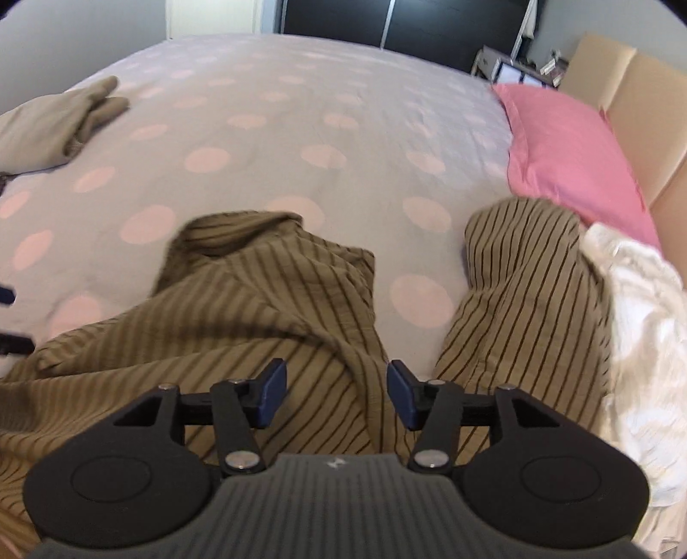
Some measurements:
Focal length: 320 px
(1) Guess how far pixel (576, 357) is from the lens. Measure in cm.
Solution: Estimated at 20.1 cm.
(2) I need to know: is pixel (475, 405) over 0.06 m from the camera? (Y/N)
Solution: Y
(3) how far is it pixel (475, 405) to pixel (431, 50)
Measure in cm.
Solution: It comes to 216.0 cm.
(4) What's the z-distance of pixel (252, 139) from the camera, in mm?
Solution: The camera is 452 mm from pixel (252, 139).
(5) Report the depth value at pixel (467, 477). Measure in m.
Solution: I'd say 0.049 m.
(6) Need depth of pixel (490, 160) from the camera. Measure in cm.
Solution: Looks like 54.3 cm.
